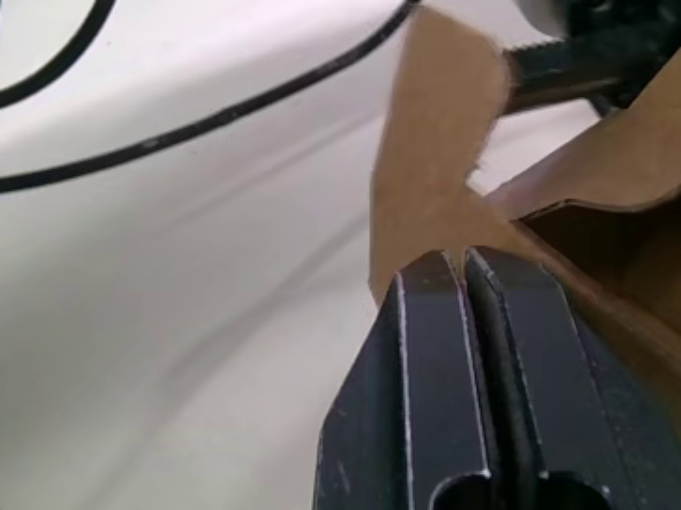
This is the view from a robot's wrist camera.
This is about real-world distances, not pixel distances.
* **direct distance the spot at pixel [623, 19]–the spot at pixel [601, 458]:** 12.8 cm
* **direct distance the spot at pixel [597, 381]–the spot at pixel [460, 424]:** 1.4 cm
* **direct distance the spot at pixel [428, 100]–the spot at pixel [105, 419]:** 16.4 cm
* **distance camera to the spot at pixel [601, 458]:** 6.0 cm
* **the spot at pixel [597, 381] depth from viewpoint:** 6.6 cm
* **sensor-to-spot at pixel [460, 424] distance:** 6.2 cm
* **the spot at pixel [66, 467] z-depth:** 22.5 cm
